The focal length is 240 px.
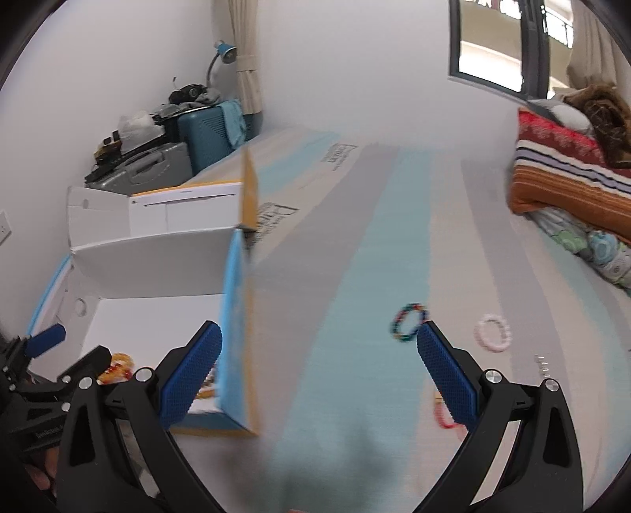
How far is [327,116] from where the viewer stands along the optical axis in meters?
1.078

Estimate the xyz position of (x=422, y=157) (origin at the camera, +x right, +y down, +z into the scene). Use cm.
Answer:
(44.1, -43.7, 94.0)

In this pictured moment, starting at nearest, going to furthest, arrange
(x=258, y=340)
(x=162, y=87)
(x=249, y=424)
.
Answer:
(x=249, y=424)
(x=258, y=340)
(x=162, y=87)

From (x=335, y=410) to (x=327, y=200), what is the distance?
1.733ft

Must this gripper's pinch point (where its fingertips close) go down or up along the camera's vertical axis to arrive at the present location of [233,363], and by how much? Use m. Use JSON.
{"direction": "down", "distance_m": 0.055}

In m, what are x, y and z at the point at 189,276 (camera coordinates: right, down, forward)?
(-0.201, 0.029, 0.329)

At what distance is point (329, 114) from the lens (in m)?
1.067

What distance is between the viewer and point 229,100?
3.197ft

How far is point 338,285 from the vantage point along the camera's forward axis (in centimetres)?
39.0

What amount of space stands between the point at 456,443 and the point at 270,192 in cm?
70.5

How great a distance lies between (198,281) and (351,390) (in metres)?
0.267

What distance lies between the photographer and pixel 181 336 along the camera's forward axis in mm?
294

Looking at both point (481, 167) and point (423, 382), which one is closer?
point (423, 382)

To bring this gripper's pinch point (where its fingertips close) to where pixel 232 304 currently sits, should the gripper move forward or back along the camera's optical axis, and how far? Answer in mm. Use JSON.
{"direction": "forward", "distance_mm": 91}

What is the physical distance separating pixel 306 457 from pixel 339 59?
134.9cm

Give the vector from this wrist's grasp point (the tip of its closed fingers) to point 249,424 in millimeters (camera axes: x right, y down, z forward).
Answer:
(-71, 123, 56)

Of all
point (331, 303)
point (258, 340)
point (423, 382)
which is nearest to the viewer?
point (423, 382)

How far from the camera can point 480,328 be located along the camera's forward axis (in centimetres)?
30.5

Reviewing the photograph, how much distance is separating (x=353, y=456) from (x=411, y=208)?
23.33 inches

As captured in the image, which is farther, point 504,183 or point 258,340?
point 504,183

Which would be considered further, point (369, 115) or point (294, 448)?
point (369, 115)

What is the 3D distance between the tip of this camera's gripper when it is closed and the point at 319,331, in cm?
20.1

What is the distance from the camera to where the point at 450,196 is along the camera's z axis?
2.293 ft

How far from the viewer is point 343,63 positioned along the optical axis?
34.95 inches

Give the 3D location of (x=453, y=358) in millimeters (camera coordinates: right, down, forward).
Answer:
(50, 39, 77)

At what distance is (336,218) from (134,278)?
44.8 cm

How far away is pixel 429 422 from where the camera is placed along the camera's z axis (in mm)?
212
